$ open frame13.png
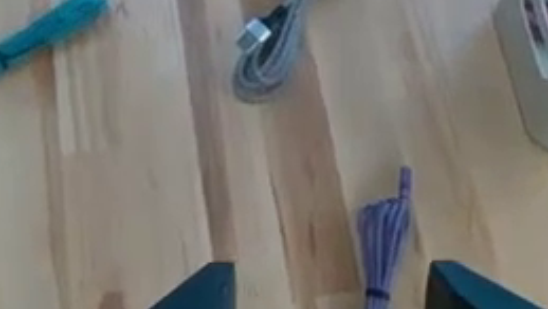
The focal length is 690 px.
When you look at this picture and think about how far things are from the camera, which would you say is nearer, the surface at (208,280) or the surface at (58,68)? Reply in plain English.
The surface at (208,280) sits closer.

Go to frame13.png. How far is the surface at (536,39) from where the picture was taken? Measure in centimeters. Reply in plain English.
The camera is 43.8 centimeters from the surface at (536,39).

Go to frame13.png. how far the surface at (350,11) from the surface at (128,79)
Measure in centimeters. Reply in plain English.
roughly 16.3 centimeters

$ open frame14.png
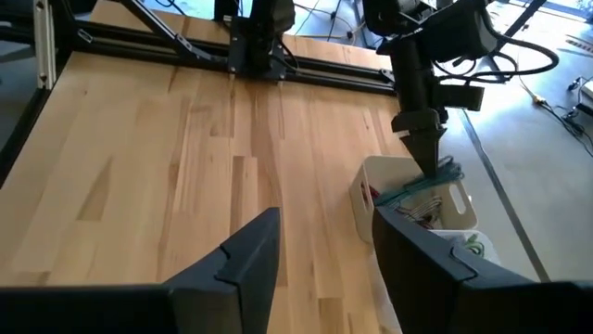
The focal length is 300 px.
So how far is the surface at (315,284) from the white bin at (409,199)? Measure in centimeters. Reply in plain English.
That's roughly 25.3 centimeters.

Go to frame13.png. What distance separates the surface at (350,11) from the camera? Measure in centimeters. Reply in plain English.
I'd estimate 48.9 centimeters.

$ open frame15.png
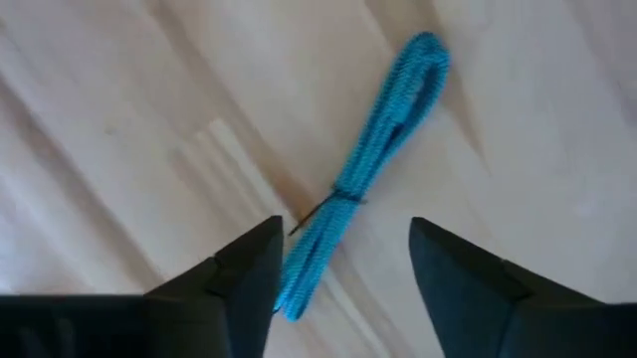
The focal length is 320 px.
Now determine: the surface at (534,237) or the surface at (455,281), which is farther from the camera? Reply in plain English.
The surface at (534,237) is further.

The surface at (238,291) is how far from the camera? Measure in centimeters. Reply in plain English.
Roughly 6.3 centimeters.

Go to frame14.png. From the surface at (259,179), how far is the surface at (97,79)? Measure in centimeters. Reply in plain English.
About 36.7 centimeters apart.

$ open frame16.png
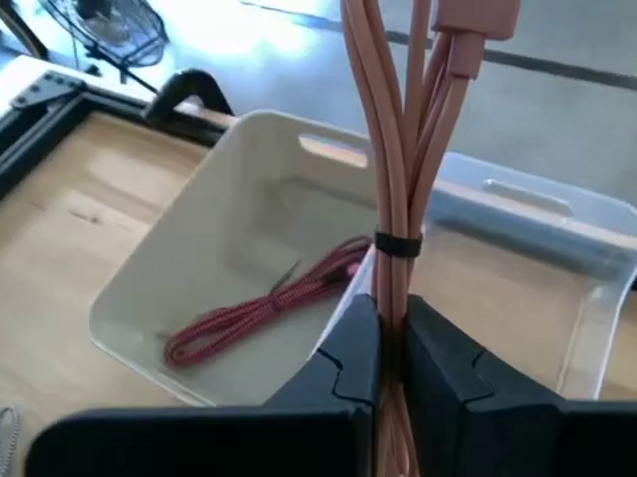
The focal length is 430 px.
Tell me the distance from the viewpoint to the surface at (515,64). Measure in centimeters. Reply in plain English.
It's 161.1 centimeters away.

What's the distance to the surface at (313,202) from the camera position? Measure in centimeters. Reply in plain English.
It's about 36.7 centimeters away.

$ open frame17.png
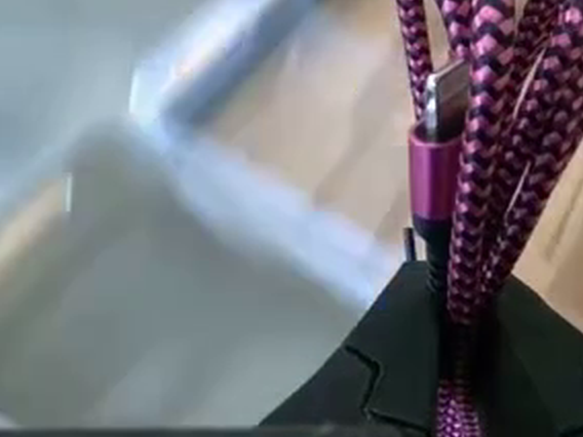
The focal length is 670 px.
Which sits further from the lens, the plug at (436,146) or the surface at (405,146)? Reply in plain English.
My answer is the surface at (405,146).

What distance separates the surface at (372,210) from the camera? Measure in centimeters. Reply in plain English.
I'd say 40.6 centimeters.

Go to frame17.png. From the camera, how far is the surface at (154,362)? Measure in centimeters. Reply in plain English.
34.8 centimeters from the camera.

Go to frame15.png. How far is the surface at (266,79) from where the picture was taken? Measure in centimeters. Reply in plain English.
It's 17.1 centimeters away.

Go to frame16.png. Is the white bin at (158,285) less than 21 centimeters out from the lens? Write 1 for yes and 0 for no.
0

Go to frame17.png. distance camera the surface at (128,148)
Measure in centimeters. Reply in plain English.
It's about 33.8 centimeters away.

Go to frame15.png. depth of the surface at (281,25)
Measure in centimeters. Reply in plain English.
Its depth is about 16.6 centimeters.

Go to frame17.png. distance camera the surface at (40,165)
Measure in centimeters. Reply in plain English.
Estimated at 31.5 centimeters.

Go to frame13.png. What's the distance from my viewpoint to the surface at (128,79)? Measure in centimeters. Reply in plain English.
Depth: 46.7 centimeters.

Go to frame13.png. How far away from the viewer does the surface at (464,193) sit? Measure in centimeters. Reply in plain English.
Looks like 44.7 centimeters.

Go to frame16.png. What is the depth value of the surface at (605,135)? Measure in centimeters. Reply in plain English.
135.9 centimeters or so.

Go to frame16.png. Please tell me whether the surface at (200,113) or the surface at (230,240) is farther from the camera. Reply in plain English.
The surface at (200,113) lies farther out.

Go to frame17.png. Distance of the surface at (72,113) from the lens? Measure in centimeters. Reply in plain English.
Its depth is about 149.6 centimeters.

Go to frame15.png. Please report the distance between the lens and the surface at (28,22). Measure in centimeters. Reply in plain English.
It's 16.9 centimeters away.

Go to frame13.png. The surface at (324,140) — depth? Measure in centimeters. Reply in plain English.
Approximately 45.7 centimeters.

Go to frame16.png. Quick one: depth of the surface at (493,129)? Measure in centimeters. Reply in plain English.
About 146.4 centimeters.

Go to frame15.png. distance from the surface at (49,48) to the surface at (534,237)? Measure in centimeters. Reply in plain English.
Just about 28.7 centimeters.

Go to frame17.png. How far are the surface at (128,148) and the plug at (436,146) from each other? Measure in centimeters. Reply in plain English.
Around 27.1 centimeters, point to point.

